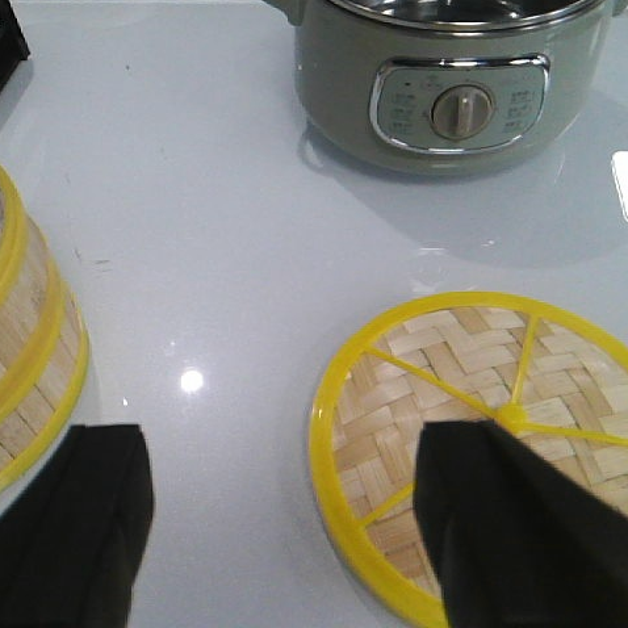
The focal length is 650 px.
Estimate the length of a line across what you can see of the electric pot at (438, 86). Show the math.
Actual size ~ 22.0 cm
Edges: (297, 86), (589, 86)
Apparent size = 589 - 297 = 292 px
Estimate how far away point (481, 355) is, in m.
0.397
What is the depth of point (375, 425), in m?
0.378
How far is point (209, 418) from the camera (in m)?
0.416
